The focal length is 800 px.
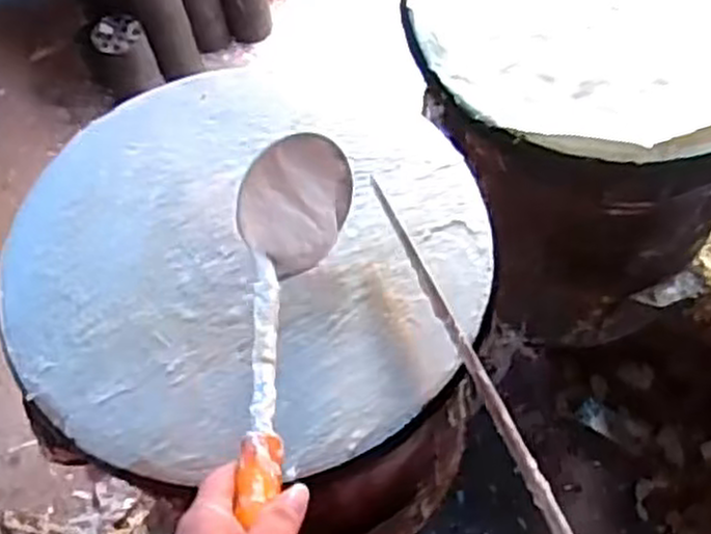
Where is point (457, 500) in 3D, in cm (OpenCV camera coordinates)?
(17.8, 40.4, 134.3)

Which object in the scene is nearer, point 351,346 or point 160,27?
point 351,346

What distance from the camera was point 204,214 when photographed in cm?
65.0

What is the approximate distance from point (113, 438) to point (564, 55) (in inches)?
19.06

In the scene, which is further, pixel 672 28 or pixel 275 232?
pixel 672 28

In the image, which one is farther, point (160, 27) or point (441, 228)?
point (160, 27)

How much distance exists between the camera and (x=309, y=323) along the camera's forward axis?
1.970ft

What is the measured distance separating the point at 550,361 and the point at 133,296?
3.026ft

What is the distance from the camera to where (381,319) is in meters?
0.603

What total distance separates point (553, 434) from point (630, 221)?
70.6cm

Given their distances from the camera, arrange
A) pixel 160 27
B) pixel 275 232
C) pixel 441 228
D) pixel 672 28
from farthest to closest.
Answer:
pixel 160 27 → pixel 672 28 → pixel 441 228 → pixel 275 232

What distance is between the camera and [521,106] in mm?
697

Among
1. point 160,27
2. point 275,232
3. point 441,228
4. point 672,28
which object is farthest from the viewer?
point 160,27

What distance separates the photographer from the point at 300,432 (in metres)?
0.562

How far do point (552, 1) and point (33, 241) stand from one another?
1.591 feet

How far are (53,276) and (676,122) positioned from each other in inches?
19.87

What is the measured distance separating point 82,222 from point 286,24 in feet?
4.555

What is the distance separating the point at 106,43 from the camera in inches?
67.77

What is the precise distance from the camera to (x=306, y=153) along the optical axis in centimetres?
58.8

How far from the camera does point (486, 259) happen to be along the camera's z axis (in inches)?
24.84

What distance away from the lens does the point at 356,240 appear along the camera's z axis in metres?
0.628

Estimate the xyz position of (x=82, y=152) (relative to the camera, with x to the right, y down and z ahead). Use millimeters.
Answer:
(-224, -91, 710)

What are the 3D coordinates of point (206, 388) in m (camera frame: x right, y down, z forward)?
(-0.105, 0.088, 0.579)
